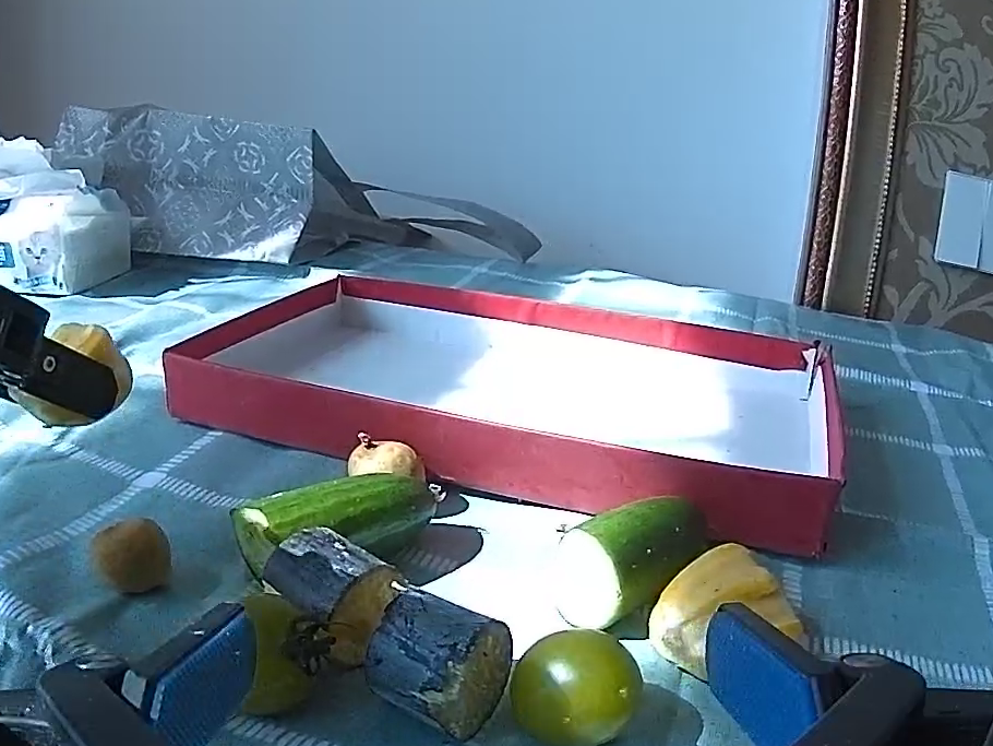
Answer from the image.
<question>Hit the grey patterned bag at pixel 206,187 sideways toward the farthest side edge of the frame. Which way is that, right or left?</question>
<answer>right</answer>
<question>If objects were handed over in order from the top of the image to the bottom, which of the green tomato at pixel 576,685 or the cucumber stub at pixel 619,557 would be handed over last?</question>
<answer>the green tomato</answer>
